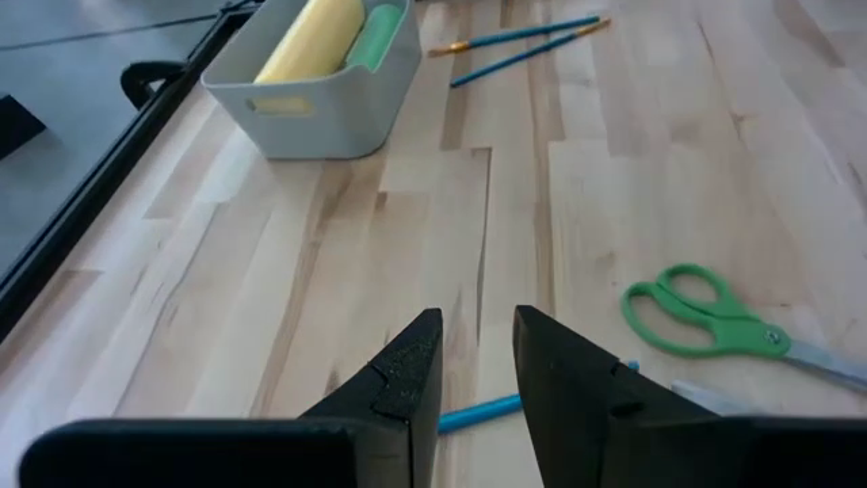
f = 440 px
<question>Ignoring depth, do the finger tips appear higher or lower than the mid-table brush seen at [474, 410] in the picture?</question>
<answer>Higher</answer>
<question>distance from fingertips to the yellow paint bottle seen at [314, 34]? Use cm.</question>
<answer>33.7 centimetres</answer>
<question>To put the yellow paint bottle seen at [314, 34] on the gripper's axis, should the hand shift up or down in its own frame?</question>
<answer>Up</answer>
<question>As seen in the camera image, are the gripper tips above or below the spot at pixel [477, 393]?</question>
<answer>Above</answer>
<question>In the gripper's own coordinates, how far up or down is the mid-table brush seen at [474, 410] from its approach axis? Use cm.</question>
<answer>Down: 10.2 centimetres</answer>
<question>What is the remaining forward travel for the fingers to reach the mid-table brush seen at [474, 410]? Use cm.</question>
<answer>9.0 centimetres</answer>
